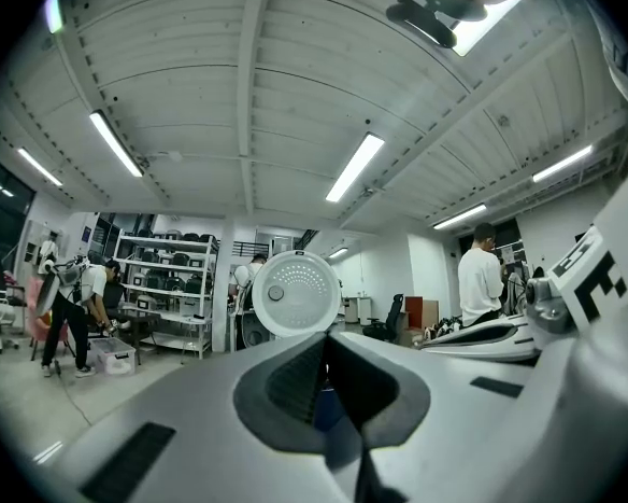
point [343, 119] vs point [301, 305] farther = Point [343, 119]
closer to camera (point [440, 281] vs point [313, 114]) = Point [313, 114]
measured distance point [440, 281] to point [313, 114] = 423 centimetres
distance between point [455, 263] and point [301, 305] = 524 centimetres
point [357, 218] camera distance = 362 centimetres
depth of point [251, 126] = 152 centimetres
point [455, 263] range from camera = 374 centimetres
